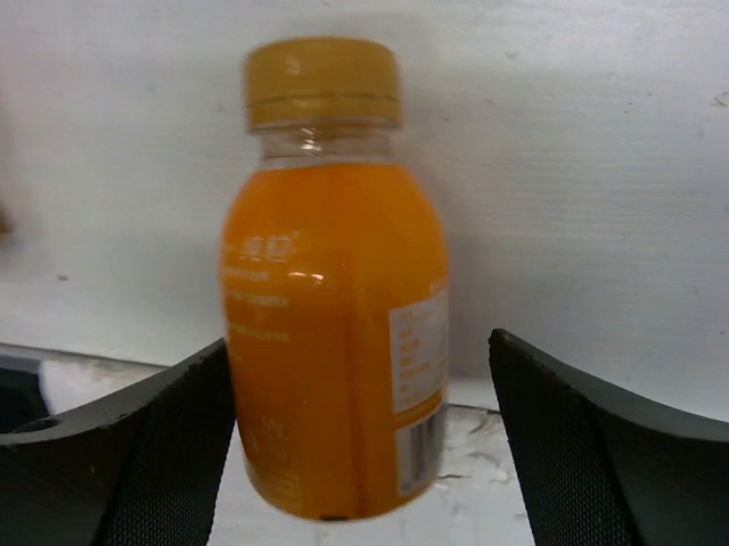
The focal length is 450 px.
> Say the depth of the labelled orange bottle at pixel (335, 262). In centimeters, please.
It's 9.2 centimeters away.
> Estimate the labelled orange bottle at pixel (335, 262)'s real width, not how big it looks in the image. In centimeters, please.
5.3 centimeters wide.
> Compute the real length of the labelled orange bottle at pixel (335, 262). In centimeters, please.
Roughly 11.0 centimeters at its longest.
